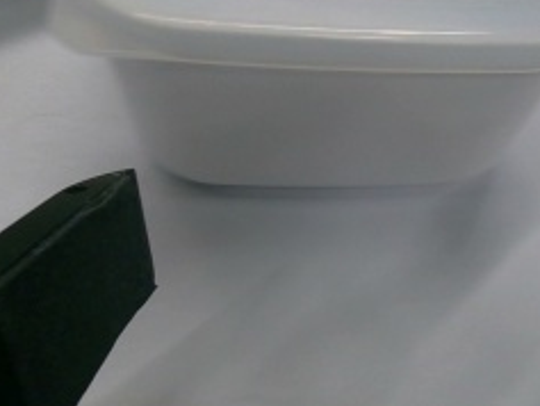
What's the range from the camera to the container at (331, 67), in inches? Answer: ~4.0 inches.
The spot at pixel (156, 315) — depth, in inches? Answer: ~5.1 inches.
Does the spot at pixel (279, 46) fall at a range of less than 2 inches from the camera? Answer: No.
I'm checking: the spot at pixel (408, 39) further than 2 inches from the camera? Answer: Yes.
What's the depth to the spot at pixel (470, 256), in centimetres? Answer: ~13.6 centimetres.
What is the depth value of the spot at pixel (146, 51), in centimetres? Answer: ~10.2 centimetres.
